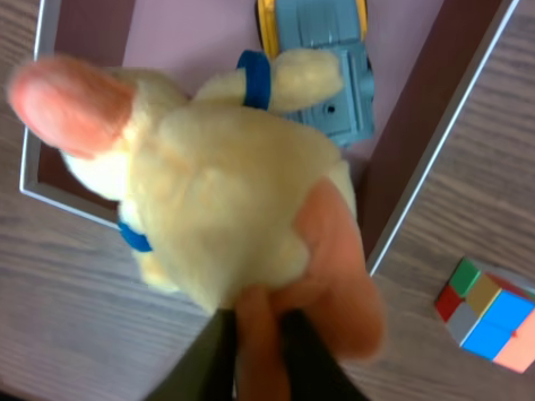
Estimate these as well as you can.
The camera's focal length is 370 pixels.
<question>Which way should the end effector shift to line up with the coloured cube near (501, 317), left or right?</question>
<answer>right</answer>
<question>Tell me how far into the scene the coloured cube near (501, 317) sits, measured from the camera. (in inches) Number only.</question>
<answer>9</answer>
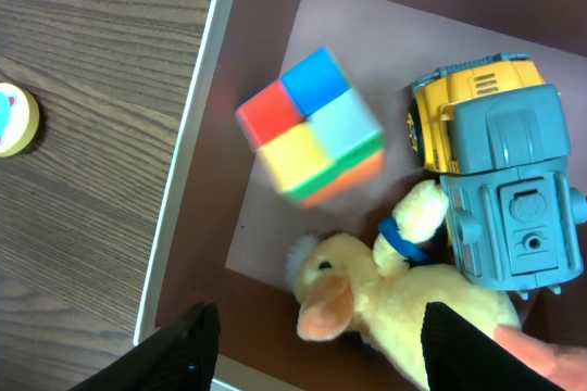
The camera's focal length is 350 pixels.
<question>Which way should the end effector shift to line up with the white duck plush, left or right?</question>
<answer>right</answer>
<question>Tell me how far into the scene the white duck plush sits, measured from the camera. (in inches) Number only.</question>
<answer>7</answer>
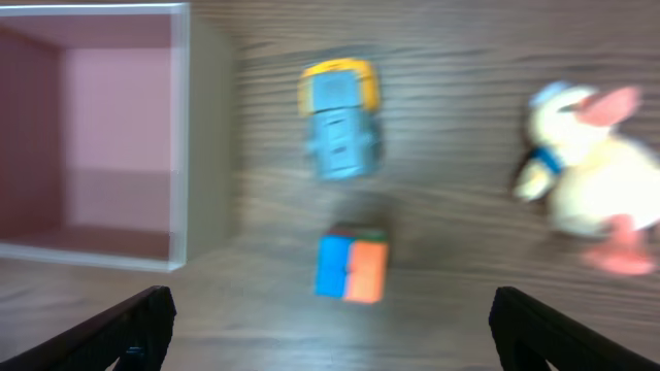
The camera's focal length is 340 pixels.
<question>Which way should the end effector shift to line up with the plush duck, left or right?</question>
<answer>right</answer>
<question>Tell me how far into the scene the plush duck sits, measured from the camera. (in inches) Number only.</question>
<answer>9</answer>
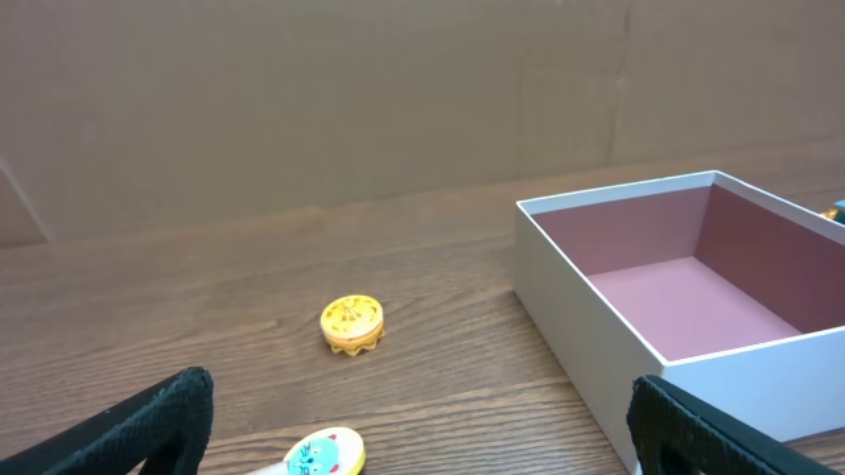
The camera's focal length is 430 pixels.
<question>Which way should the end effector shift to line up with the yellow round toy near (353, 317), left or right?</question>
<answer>left</answer>
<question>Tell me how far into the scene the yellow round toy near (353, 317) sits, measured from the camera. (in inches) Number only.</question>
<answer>14</answer>
